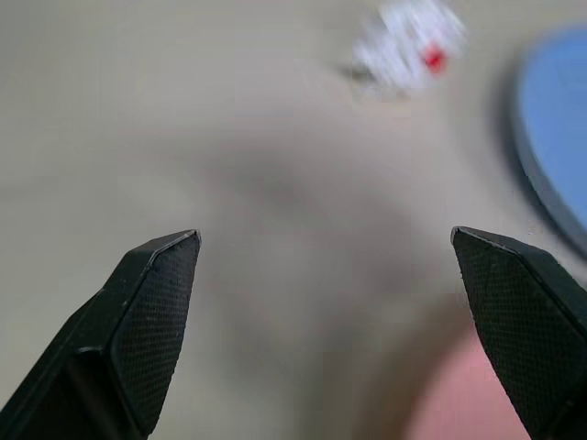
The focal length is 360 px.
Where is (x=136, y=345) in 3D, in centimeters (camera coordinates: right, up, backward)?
(-2.7, -2.2, -6.4)

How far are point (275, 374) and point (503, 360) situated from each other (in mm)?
70

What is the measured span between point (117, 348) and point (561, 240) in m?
0.188

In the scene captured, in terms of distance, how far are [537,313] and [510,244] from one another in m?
0.018

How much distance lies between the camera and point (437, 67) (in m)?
0.199

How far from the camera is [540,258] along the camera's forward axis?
7.1 centimetres

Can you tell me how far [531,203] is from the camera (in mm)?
173

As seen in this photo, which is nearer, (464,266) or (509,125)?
(464,266)

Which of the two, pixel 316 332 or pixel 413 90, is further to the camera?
pixel 413 90

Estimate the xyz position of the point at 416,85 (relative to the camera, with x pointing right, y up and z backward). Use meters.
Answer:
(0.069, 0.072, -0.194)

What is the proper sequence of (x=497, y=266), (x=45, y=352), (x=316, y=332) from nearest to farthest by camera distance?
(x=45, y=352) → (x=497, y=266) → (x=316, y=332)

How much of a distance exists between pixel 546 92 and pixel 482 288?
0.169 meters

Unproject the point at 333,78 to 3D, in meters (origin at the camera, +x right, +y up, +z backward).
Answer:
(0.023, 0.074, -0.191)

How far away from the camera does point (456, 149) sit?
180mm

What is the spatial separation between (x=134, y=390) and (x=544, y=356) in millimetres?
72

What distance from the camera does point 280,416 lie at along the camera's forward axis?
4.54 inches

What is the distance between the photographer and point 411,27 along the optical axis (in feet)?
0.585

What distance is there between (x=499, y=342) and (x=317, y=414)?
67mm

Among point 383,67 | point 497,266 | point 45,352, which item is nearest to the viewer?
point 45,352

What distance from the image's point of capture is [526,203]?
0.173 metres

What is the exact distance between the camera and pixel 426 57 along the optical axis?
0.192 metres

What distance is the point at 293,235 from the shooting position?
0.148 metres

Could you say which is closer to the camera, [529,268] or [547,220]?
[529,268]
